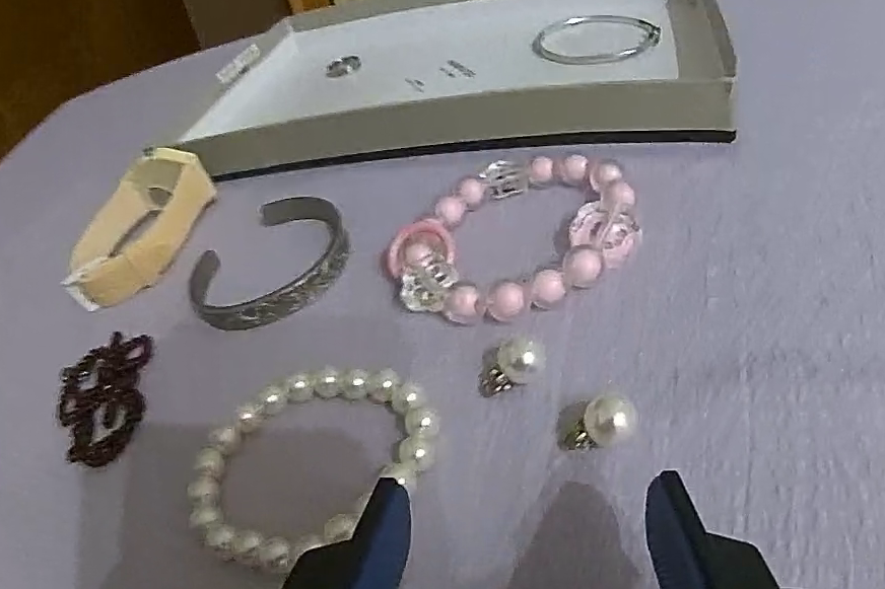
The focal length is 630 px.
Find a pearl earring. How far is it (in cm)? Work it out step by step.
Pixel: (511, 363)
Edge pixels: (481, 379), (542, 348)
Size in pixels = √((542 − 481)² + (379 − 348)²) = 68 px
Real size ≈ 1.9 cm
Distance = focal length × real size / size in pixels = 630 × 1.9 / 68 = 17.6 cm
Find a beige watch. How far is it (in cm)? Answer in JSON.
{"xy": [116, 272], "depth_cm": 22.3}
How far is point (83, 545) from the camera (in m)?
0.152
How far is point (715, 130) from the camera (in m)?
0.235
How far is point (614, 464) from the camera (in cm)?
15.0
